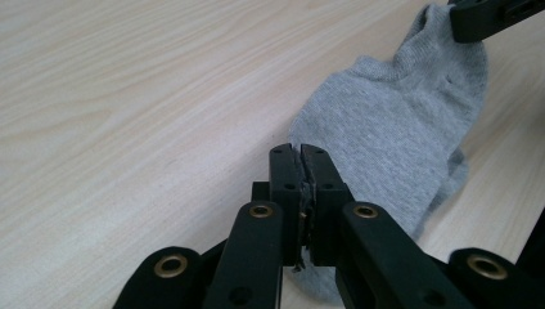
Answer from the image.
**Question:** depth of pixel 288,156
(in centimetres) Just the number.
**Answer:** 9.8

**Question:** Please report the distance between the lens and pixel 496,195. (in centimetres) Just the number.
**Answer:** 18.3

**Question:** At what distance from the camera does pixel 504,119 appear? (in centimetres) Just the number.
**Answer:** 22.0

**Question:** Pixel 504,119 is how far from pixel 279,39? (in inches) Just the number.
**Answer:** 7.6

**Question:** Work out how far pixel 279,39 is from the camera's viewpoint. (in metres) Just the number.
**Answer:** 0.243

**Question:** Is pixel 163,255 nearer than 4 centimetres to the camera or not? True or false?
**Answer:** False

